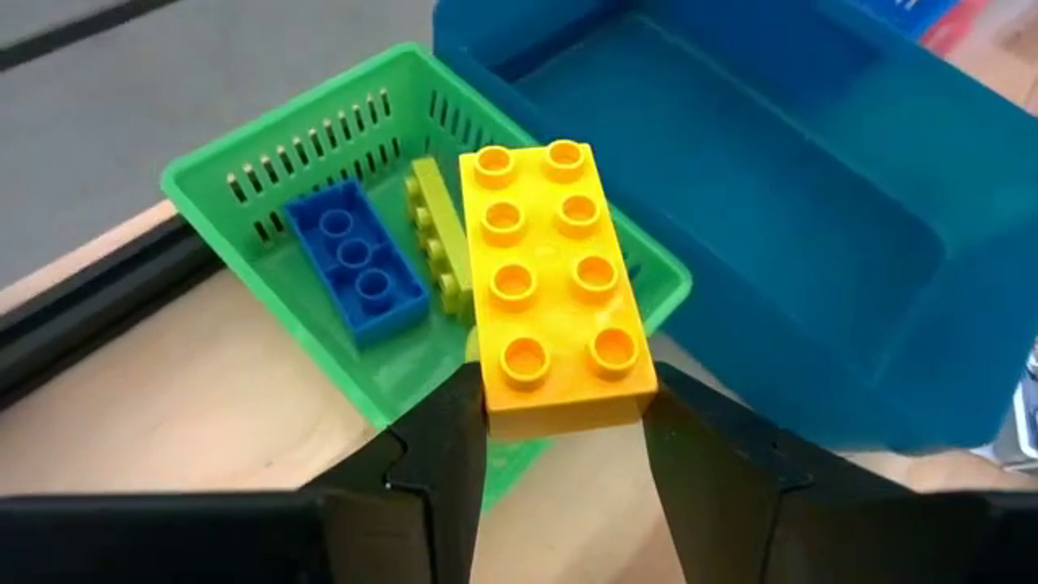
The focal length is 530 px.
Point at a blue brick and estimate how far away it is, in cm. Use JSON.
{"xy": [368, 278], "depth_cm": 20.3}
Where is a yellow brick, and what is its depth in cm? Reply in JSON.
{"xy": [563, 347], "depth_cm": 9.6}
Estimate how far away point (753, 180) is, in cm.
28.8
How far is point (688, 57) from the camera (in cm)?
32.5
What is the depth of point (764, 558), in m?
0.062
